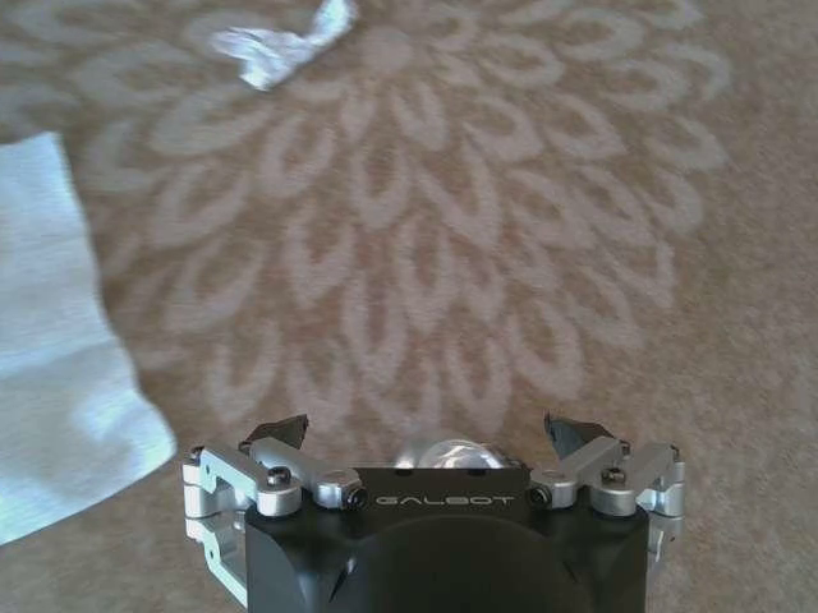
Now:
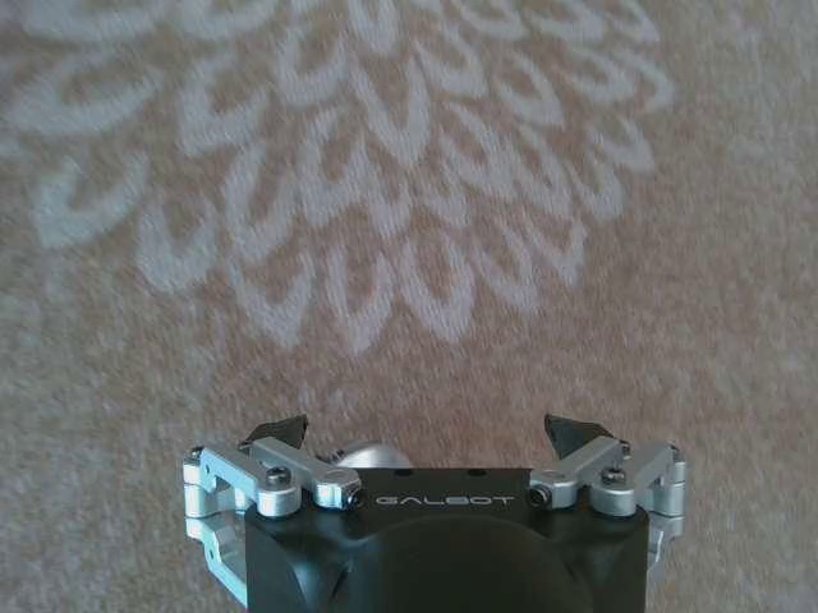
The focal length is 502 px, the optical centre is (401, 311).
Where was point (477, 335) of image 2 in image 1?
[591, 384]
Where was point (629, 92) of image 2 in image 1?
[682, 88]
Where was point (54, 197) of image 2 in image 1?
[217, 382]
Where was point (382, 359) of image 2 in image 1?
[515, 434]
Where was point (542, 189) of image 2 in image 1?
[619, 224]
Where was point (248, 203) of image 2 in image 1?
[366, 333]
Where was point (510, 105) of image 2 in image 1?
[568, 150]
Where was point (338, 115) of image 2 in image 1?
[416, 223]
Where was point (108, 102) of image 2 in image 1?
[230, 286]
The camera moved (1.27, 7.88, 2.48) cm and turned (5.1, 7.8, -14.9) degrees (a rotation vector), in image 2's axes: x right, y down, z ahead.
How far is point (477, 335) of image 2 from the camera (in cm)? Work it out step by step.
In image 1: (591, 384)
Lens distortion: small
With the camera's turn undone = (591, 384) rotated by (-5.1, -7.8, 14.9) degrees = (490, 463)
Shift in y = 463 - 335 = 128 px
Pixels from centre = 463 - 311 = 152 px
Depth = (focal length * move down - pixels from centre * move ahead) / shift = (502 * 7.88 - 152 * 2.48) / 128 = (3955.76 - 376.96) / 128 = 3578.8 / 128 = 28.0 cm
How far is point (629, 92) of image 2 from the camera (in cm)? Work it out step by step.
In image 1: (682, 88)
Lens distortion: small
With the camera's turn undone = (682, 88) rotated by (-5.1, -7.8, 14.9) degrees = (629, 215)
Shift in y = 215 - 92 = 123 px
Pixels from centre = 215 - 311 = -96 px
Depth = (focal length * move down - pixels from centre * move ahead) / shift = (502 * 7.88 - (-96) * 2.48) / 123 = (3955.76 - (-238.08)) / 123 = 4193.84 / 123 = 34.1 cm
